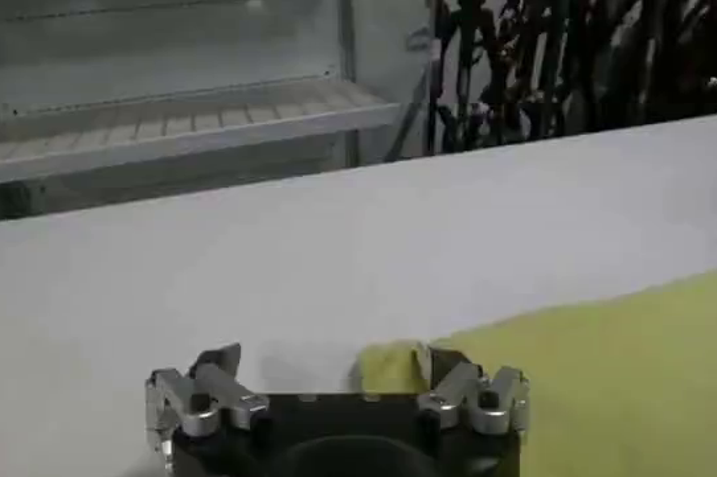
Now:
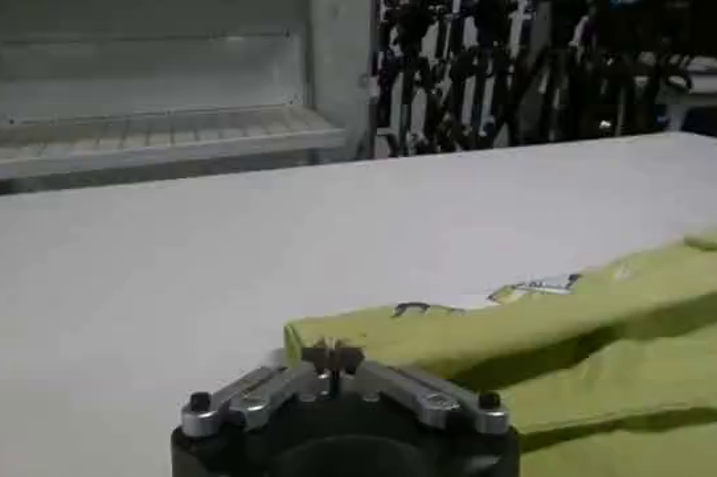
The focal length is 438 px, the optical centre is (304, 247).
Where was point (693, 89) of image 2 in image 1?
out of view
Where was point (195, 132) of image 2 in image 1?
[218, 116]
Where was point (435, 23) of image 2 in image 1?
out of view
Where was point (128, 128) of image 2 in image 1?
[144, 115]
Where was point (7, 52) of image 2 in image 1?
[3, 32]
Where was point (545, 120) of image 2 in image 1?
[634, 80]
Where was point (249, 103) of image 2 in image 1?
[278, 77]
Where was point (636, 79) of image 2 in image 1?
out of view
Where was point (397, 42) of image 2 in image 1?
out of view
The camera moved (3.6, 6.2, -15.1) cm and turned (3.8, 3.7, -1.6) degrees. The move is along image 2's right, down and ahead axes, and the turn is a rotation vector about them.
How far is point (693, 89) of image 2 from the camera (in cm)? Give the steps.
In image 1: out of view, so can't triangulate
Depth by eye ≈ 135.5 cm
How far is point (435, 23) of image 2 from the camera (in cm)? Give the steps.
In image 1: out of view, so can't triangulate
Depth by eye ≈ 109.7 cm
